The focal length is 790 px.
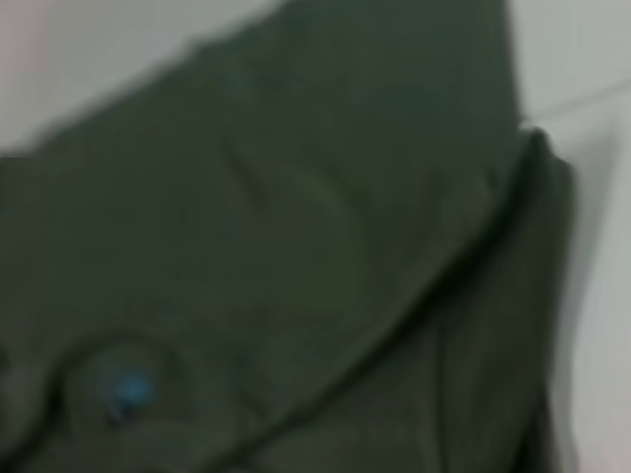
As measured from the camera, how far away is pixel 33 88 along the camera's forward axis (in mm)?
807

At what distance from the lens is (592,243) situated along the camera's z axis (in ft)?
1.058

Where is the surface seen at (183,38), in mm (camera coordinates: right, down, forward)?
(-109, -163, 655)

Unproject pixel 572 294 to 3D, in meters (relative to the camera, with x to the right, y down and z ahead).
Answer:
(0.101, 0.023, 0.316)

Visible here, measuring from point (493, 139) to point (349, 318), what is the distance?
0.361ft

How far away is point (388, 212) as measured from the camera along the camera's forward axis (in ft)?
1.313

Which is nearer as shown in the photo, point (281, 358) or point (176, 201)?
point (281, 358)

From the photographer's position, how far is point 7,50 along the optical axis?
3.021ft

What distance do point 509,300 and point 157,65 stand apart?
426 millimetres

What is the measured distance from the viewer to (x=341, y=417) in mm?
351

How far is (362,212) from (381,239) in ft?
0.085

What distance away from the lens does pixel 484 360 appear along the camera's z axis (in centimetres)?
32.0

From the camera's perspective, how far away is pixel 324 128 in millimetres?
470

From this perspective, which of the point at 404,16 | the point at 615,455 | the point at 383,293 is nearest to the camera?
the point at 615,455

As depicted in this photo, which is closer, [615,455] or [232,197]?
[615,455]

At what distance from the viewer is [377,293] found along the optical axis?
0.376m

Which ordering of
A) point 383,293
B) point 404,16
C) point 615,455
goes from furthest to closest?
1. point 404,16
2. point 383,293
3. point 615,455

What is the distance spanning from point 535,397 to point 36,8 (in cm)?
83.3

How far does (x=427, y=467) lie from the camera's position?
311 mm

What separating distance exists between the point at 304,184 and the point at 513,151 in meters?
0.140

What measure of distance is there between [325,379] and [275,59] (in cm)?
26.0

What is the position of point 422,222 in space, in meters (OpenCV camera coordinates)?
(0.051, -0.007, 0.381)

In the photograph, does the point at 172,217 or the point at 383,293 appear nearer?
the point at 383,293
